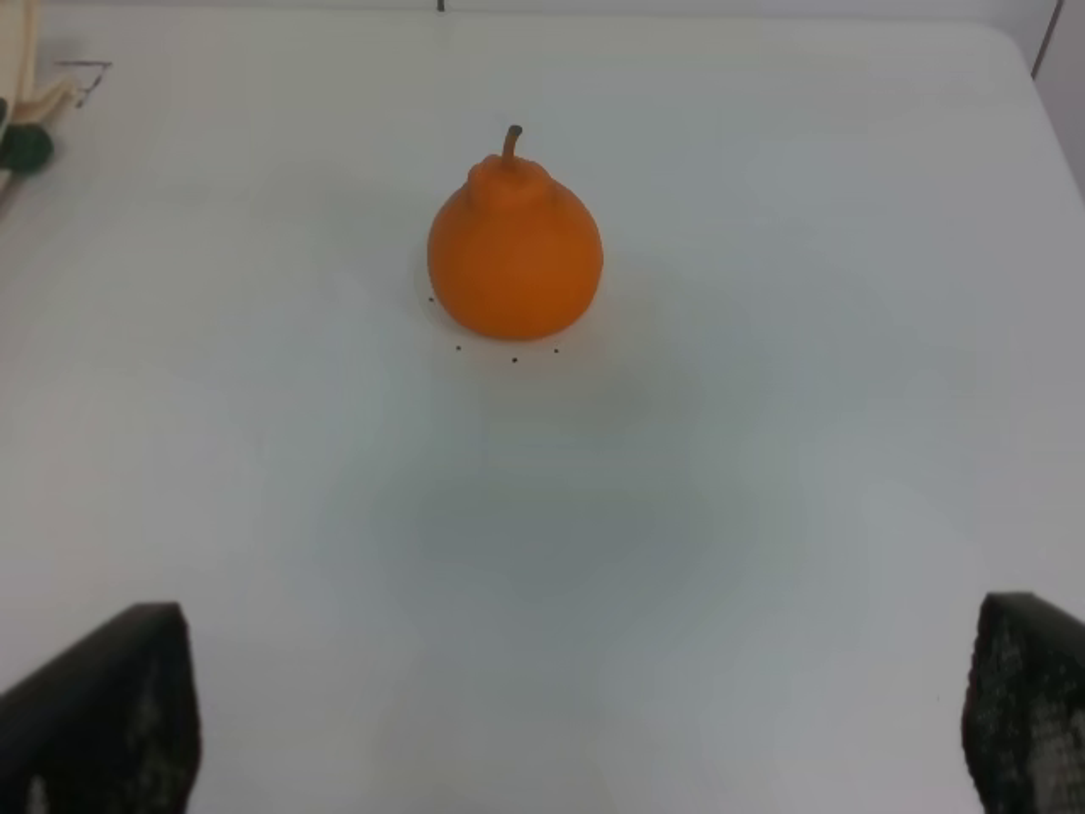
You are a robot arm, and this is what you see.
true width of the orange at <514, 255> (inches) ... 3.2
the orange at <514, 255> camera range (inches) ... 18.5
